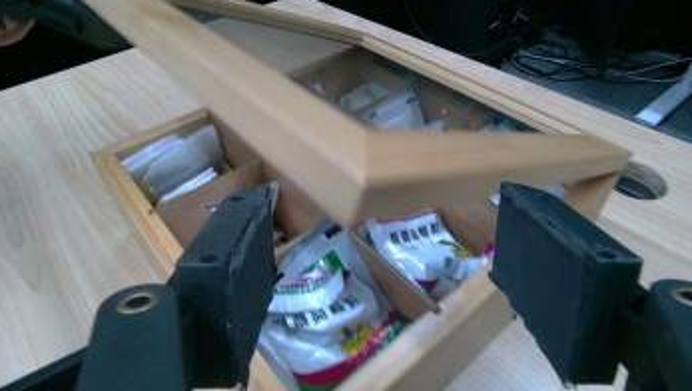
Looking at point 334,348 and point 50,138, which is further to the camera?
point 50,138

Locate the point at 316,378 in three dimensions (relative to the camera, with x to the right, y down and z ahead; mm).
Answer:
(-13, 79, 190)

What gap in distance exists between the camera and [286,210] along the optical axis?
0.26 meters

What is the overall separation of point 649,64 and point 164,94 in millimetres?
1960

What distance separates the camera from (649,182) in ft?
1.14

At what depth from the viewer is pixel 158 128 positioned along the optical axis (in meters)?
0.29

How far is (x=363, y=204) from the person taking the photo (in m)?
0.09

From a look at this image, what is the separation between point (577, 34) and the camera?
172.1cm

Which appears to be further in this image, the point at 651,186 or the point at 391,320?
the point at 651,186

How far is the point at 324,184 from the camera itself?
0.304 feet

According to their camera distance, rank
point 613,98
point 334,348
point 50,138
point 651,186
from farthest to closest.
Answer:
point 613,98 → point 50,138 → point 651,186 → point 334,348

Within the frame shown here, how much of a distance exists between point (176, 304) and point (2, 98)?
554mm

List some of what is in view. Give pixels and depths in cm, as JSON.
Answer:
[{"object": "printed sachet", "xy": [330, 320], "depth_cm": 19.5}]

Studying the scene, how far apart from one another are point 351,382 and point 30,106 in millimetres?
476

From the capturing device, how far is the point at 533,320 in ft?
0.27

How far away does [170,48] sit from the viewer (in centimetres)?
14.9

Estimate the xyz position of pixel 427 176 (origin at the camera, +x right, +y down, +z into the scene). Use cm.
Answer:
(1.9, -0.4, 10.1)

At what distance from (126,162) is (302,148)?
0.22 meters
